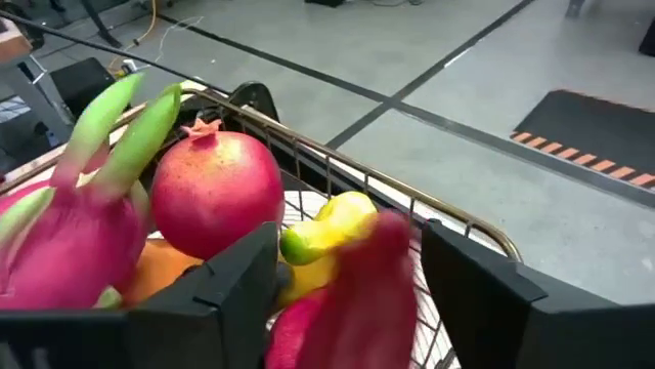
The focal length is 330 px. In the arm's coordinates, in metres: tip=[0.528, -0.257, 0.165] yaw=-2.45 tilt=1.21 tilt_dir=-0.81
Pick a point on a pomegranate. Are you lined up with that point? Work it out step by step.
Pomegranate: pixel (217, 183)
Going straight down, the gripper lands at: (363, 265)
Error right in the image ≈ -0.073 m
Error up in the image ≈ 0.062 m
Image right, in the arm's axes = (cos(yaw), sin(yaw)) = (cos(-2.45), sin(-2.45)) = (-0.770, -0.638)
Image up, in the arm's axes = (-sin(yaw), cos(yaw)) = (0.638, -0.770)
Move = error right × image right + error up × image up = -0.073 × (-0.770, -0.638) + 0.062 × (0.638, -0.770) = (0.096, -0.001) m
Goal = tip + move = (0.528, -0.257) + (0.096, -0.001) = (0.624, -0.258) m
Length of the move = √(0.096² + (-0.001)²) = 0.096 m
Lined up (within 0.02 m)? 0.096 ≥ 0.02, so no
